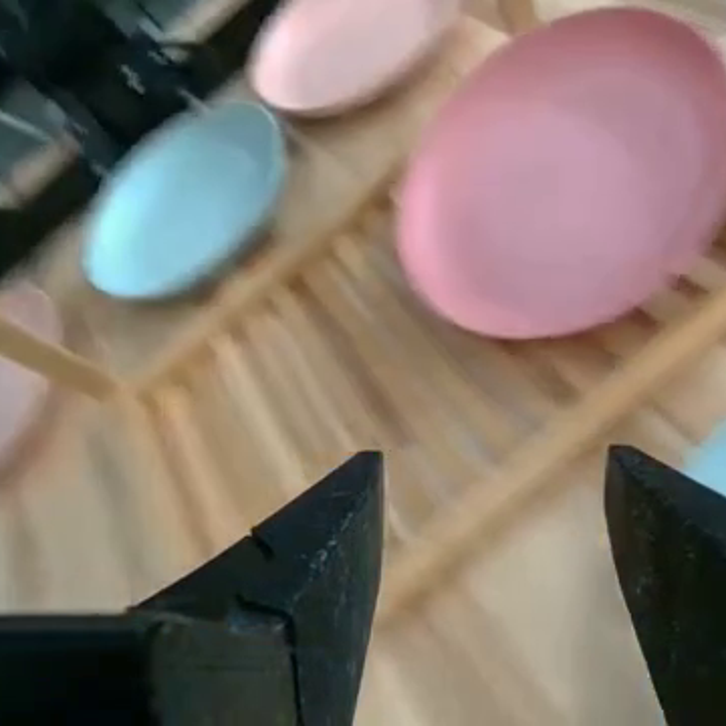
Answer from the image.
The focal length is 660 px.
- planar TCP move to the pink plate at <567, 194>: 0.062m to the right and 0.017m up
- gripper advance to level with the pink plate at <567, 194>: 0.272m
